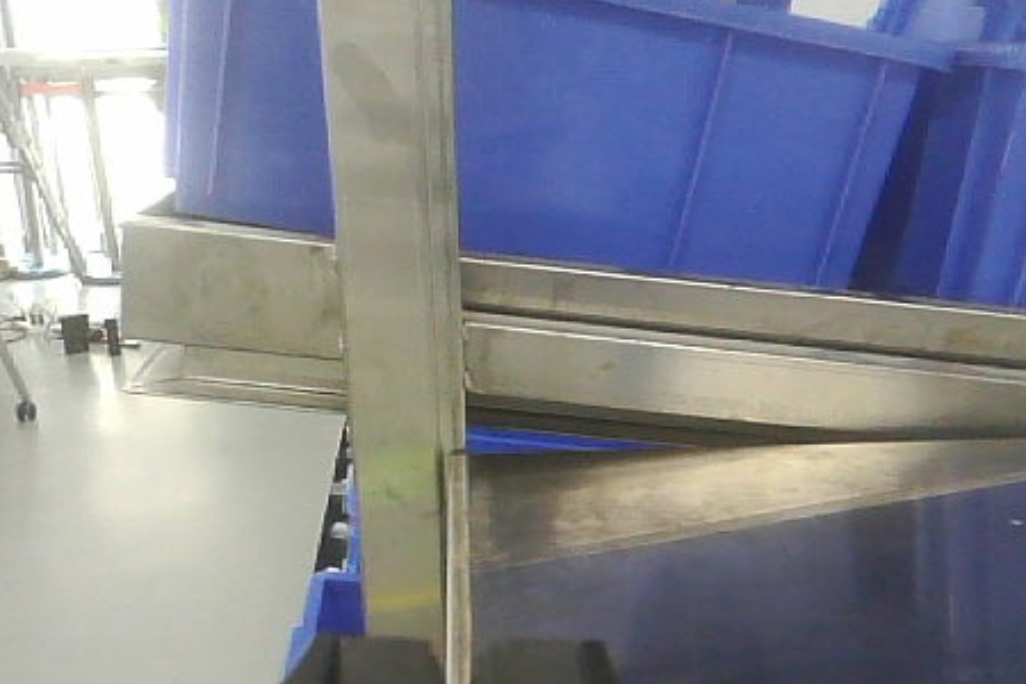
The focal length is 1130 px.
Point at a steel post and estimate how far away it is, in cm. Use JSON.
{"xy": [397, 299], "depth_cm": 58.3}
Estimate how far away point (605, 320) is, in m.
0.641
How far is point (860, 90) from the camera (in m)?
0.682
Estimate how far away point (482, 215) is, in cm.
69.8
